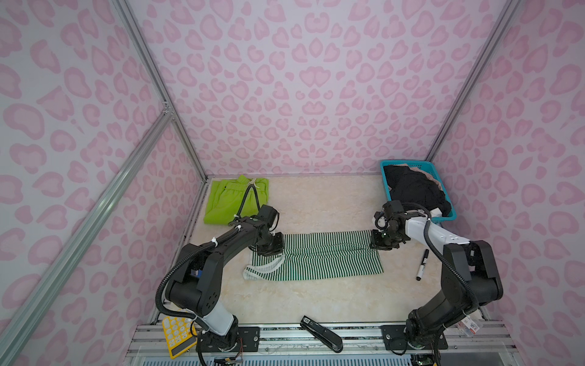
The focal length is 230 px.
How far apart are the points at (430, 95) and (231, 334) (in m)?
1.13
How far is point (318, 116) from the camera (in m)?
1.01
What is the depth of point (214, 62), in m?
0.84
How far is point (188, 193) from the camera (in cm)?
113.9
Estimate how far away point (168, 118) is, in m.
0.90
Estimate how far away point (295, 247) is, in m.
0.94
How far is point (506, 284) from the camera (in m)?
0.76
